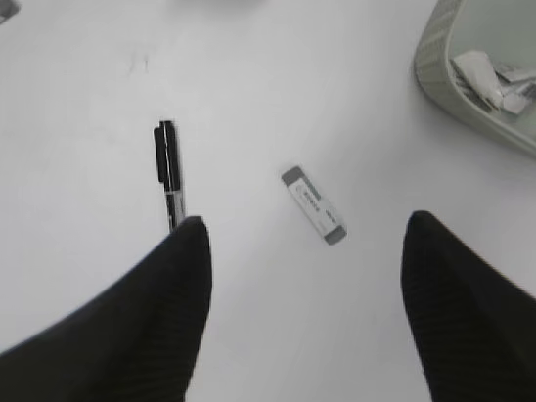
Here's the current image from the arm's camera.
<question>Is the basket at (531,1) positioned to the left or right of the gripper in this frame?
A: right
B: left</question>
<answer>A</answer>
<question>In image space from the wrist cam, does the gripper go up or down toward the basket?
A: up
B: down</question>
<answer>A</answer>
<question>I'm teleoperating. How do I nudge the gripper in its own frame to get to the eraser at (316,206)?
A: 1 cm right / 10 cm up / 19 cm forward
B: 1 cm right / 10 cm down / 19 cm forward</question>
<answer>B</answer>
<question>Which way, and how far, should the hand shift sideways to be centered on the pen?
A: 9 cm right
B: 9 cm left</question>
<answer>B</answer>
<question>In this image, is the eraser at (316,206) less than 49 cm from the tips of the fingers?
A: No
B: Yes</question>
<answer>B</answer>
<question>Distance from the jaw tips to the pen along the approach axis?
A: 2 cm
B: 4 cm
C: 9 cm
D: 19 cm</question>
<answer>D</answer>
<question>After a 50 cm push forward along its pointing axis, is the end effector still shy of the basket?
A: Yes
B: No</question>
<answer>B</answer>
